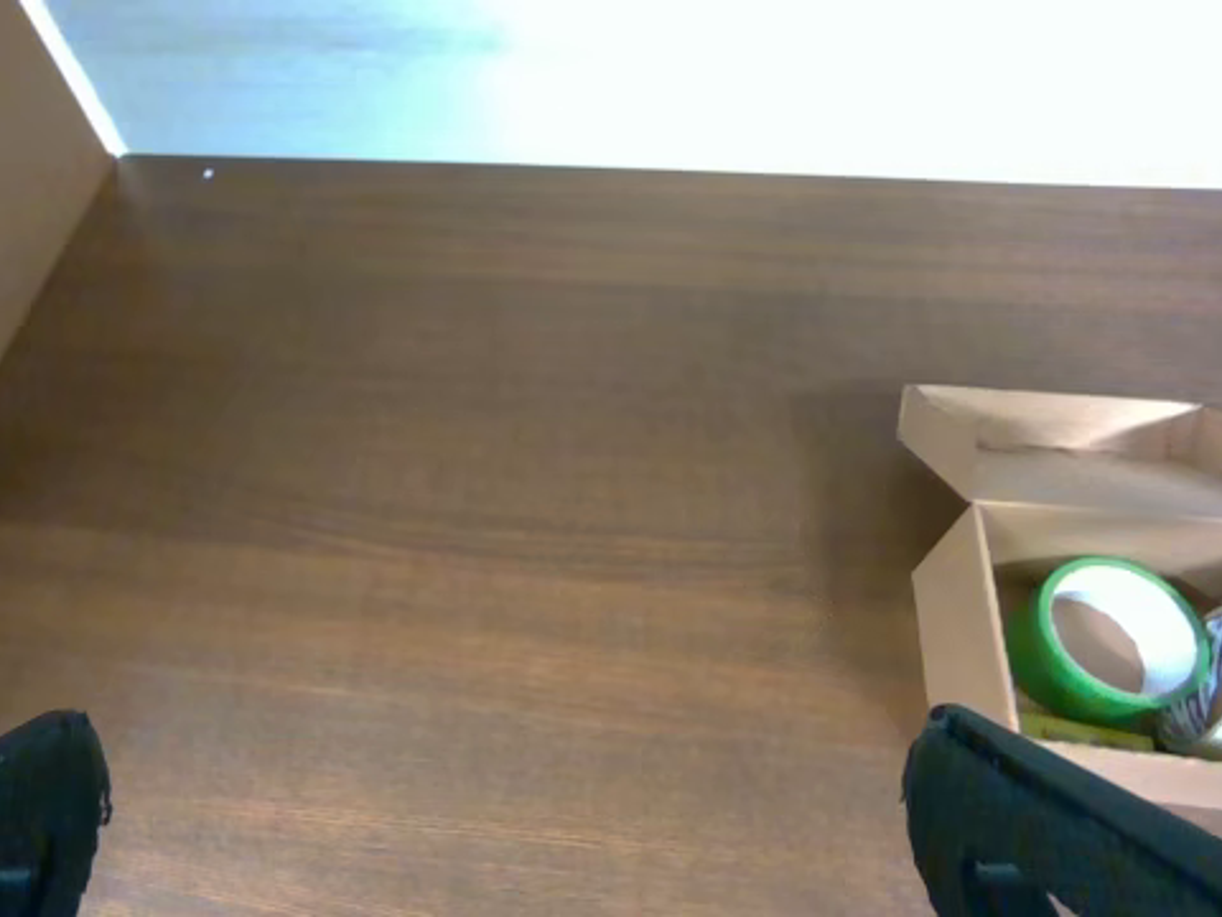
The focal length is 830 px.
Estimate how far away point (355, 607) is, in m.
0.567
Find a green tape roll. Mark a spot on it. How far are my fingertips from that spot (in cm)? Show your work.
Where the fingertips would meet: at (514, 754), depth ≈ 9.5 cm
Green tape roll: at (1111, 584), depth ≈ 50.7 cm
Forward = object depth − fingertip depth = 50.7 − 9.5 = 41.2 cm
Right of the fingertips ≈ 36.5 cm
Down from the fingertips ≈ 4.3 cm
Straight-line distance = √(forward² + right² + down²) = √(41.2² + 36.5² + 4.3²) = 55.2 cm
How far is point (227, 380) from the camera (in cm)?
68.0
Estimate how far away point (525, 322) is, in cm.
69.3
